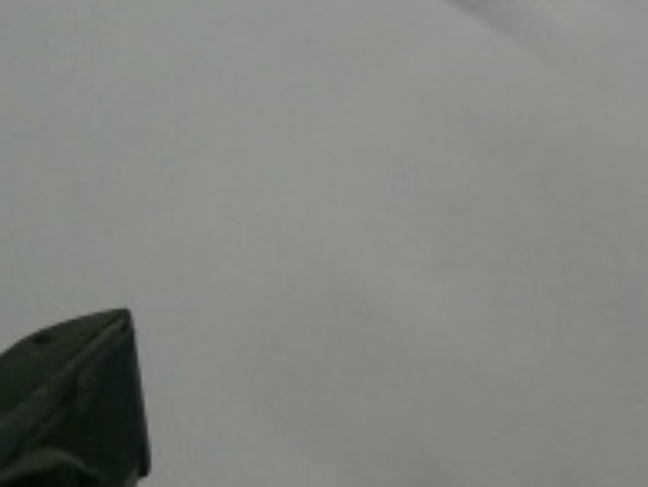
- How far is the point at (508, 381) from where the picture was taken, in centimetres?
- About 18.4 cm.
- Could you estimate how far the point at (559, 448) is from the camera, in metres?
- Around 0.172 m.
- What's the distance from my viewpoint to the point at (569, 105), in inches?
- Its depth is about 9.2 in.
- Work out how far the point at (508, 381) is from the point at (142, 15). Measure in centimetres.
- Around 18.9 cm.
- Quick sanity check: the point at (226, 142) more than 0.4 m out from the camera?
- no
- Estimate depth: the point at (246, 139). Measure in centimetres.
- Approximately 24.2 cm.
